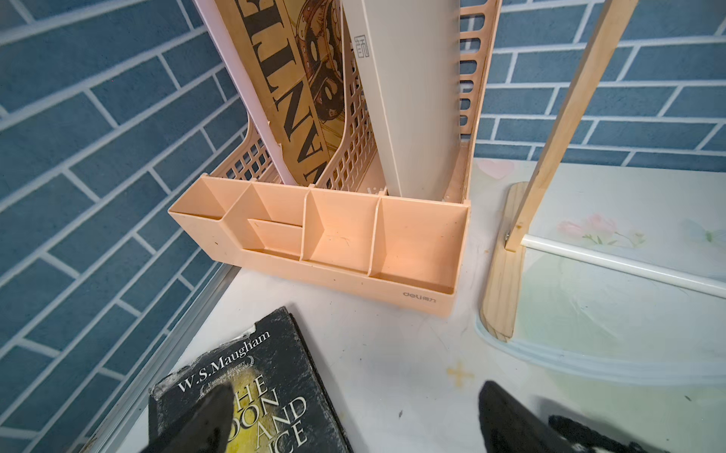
Question: How far would my fingertips travel in a straight line to get to the black book? Measure in inches. Answer in JSON.
Answer: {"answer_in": 6.9}

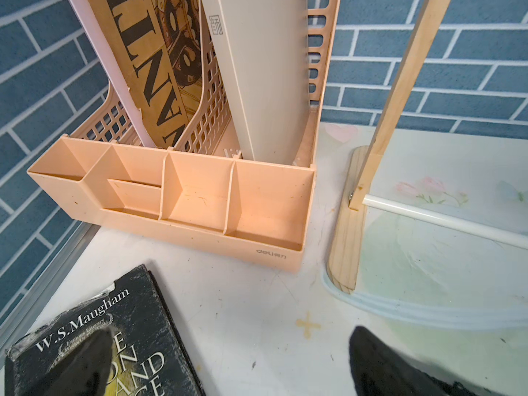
Question: How far would my fingertips travel in a straight line to get to the black book at pixel <119, 326>? Measure in inches. Answer in JSON.
Answer: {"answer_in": 8.2}

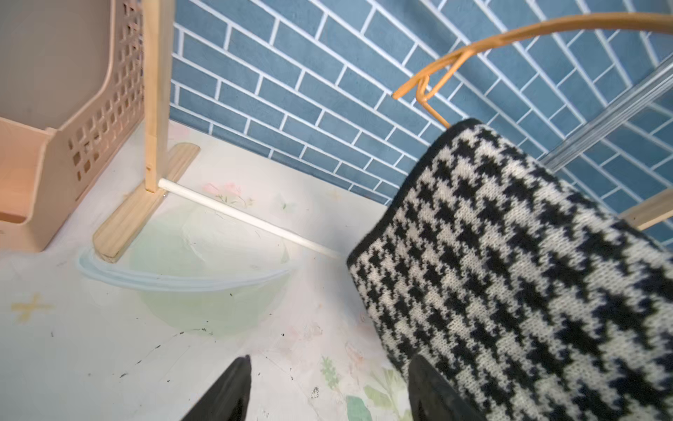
Question: How far would my fingertips travel in a straight line to get to the black-and-white houndstooth scarf? Measure in inches. Answer in JSON.
Answer: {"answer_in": 6.1}

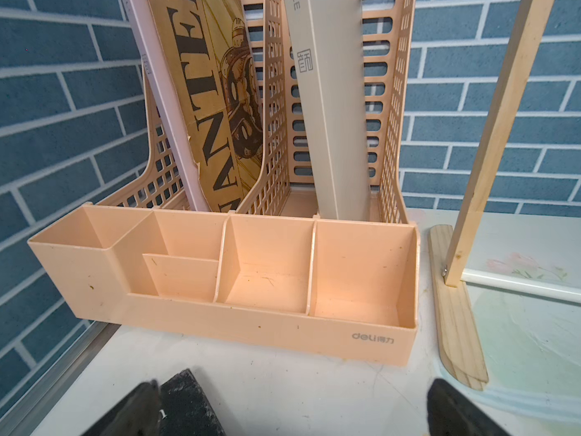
Question: How far would my fingertips travel in a straight line to get to the peach file organizer at pixel <266, 275>? Measure in inches. Answer in JSON.
Answer: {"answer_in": 7.4}

